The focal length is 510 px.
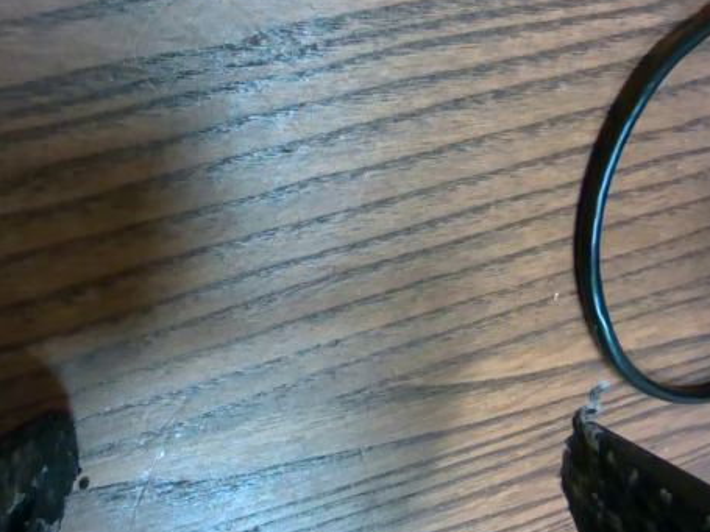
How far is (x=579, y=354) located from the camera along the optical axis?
0.14m

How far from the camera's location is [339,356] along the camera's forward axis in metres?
0.11

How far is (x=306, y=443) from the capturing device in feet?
0.38

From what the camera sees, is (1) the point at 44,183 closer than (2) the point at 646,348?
Yes

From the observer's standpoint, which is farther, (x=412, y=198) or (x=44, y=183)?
(x=412, y=198)

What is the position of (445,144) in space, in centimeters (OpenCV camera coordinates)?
(2.0, -2.7, 11.3)

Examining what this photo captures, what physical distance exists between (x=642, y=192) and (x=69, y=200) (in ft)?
0.45

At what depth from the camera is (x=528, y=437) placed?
5.57 inches

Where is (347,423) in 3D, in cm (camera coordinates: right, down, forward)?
(-0.2, 3.7, 11.8)

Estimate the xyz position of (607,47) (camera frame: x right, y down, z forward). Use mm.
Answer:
(61, -53, 125)

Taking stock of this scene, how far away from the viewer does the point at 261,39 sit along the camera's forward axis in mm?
94

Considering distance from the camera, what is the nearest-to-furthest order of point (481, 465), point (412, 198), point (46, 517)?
point (46, 517) → point (412, 198) → point (481, 465)

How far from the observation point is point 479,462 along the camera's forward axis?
136mm

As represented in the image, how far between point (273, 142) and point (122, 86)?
2.9cm

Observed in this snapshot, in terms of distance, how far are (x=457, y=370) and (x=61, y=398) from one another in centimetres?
8.8

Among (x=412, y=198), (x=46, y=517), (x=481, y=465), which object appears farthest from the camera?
(x=481, y=465)

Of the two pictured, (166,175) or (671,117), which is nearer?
(166,175)

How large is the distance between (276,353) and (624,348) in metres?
0.10

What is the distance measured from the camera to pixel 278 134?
0.323 feet

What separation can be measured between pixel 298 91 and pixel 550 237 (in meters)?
0.07

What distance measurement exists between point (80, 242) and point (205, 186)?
0.081 ft

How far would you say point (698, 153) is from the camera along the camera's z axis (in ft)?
0.47

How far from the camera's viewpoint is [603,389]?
14.9cm
